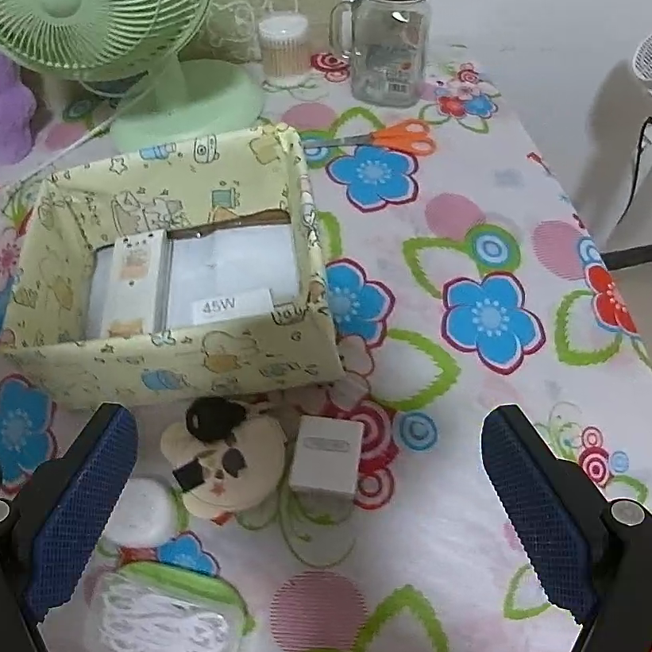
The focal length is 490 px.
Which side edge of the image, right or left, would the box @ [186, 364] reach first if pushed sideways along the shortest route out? left
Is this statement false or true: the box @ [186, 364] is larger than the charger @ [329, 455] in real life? true
